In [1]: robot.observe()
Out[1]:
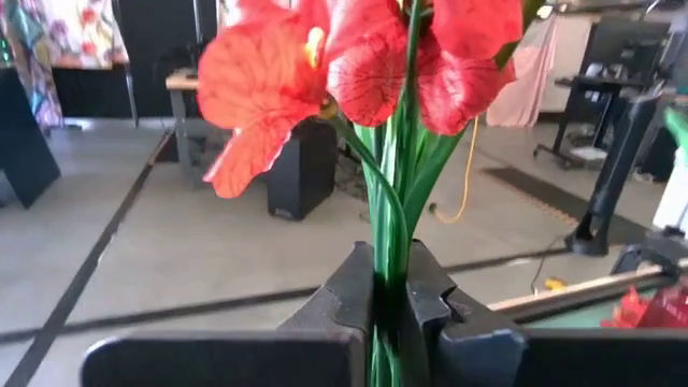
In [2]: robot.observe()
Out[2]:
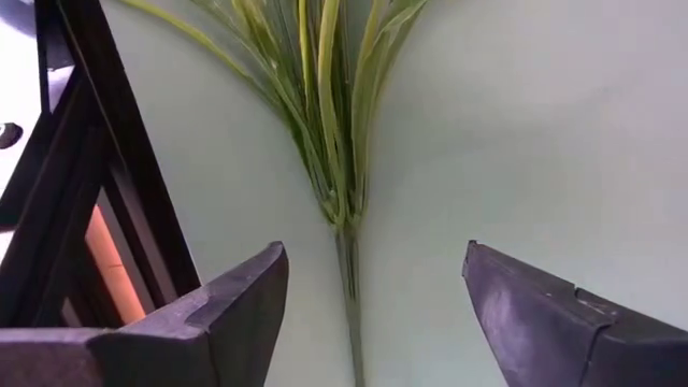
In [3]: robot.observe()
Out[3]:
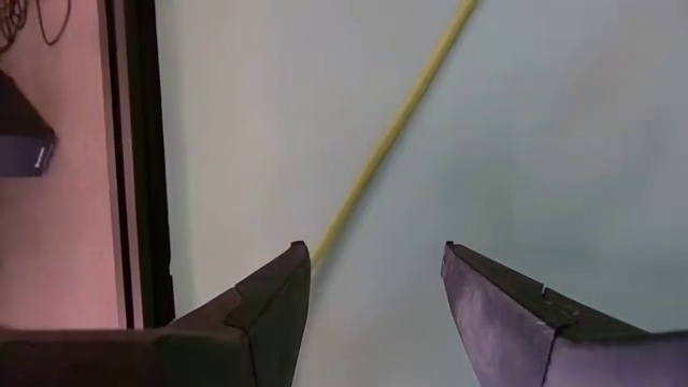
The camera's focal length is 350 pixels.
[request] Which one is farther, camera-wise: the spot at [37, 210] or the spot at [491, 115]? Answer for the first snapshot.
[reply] spot at [491, 115]
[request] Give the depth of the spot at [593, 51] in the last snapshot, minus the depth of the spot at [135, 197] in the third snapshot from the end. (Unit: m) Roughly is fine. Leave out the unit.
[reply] -2.4
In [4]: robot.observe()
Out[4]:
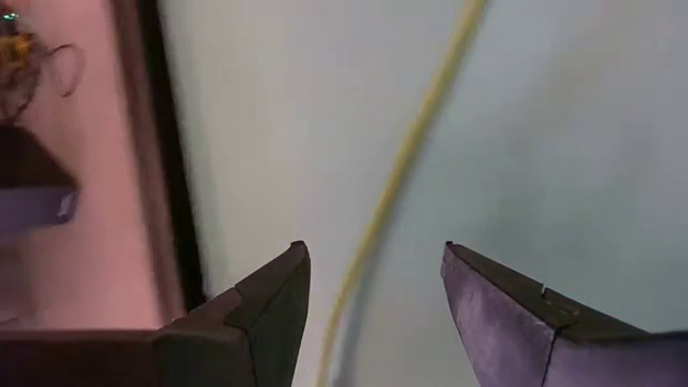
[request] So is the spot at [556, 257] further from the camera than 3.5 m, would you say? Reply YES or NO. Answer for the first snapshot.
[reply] NO
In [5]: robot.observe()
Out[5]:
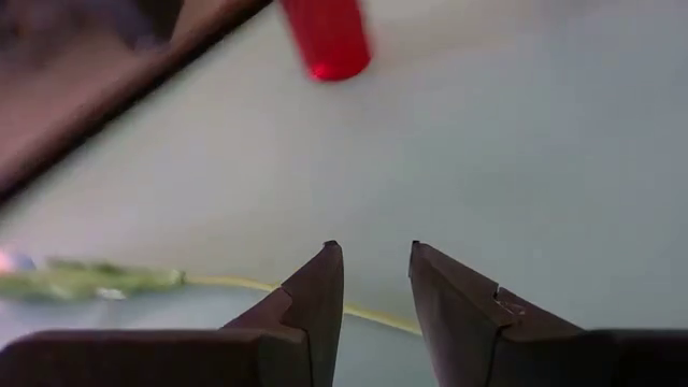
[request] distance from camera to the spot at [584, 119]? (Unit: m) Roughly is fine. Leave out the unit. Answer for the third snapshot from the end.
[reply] 0.1
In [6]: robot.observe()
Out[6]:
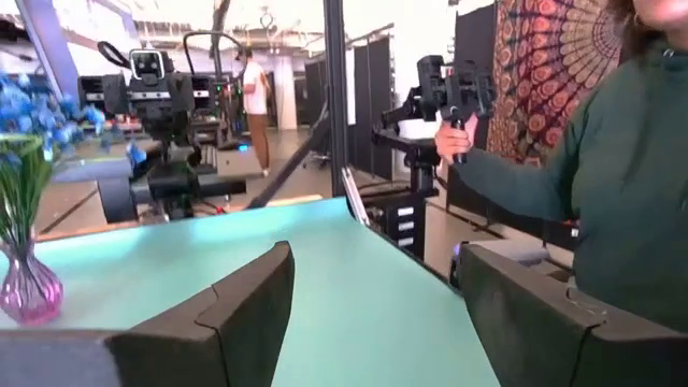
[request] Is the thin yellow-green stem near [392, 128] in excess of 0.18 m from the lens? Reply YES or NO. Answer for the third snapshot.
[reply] NO
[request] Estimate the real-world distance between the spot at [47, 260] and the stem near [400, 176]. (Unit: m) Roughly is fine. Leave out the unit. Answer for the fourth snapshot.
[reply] 0.3
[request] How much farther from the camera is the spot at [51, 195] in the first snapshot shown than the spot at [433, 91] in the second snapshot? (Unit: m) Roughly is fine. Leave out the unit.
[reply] 2.3
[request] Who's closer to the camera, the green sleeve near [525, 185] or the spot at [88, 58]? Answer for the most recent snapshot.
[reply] green sleeve near [525, 185]
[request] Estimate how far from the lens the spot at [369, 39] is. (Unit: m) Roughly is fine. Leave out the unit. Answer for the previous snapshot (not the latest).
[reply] 0.2
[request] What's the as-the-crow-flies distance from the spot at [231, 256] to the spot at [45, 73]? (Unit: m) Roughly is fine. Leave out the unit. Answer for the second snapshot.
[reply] 0.1
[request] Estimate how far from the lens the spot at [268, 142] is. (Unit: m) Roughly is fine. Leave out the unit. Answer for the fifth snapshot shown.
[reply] 0.2
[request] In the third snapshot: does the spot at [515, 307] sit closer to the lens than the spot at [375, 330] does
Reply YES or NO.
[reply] YES
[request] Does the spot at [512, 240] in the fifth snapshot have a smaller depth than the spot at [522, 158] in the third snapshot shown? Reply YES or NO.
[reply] NO
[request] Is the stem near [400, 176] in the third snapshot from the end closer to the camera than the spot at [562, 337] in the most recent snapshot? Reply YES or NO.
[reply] NO
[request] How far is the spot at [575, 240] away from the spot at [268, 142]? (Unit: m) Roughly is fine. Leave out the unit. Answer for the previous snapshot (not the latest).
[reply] 0.2
